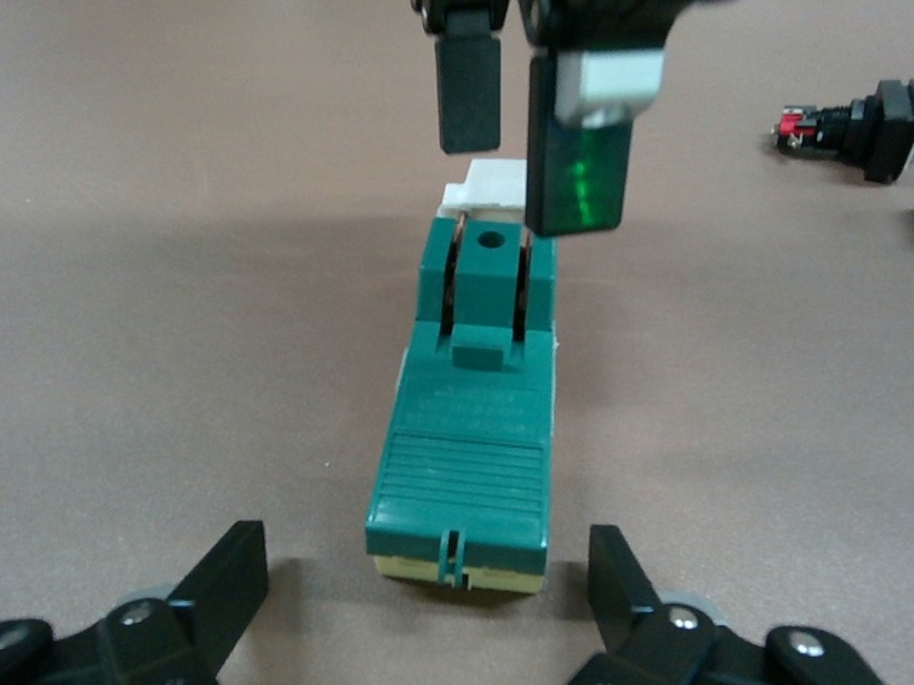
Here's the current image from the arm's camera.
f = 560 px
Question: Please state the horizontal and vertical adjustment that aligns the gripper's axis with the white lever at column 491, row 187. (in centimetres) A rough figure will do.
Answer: right by 2, up by 12

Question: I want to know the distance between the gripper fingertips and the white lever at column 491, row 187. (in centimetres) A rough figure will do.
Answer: 12

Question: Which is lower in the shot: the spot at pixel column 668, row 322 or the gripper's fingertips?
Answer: the gripper's fingertips

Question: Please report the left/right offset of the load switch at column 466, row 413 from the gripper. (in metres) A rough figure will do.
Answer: right by 0.01

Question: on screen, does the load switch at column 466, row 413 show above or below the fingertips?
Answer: above

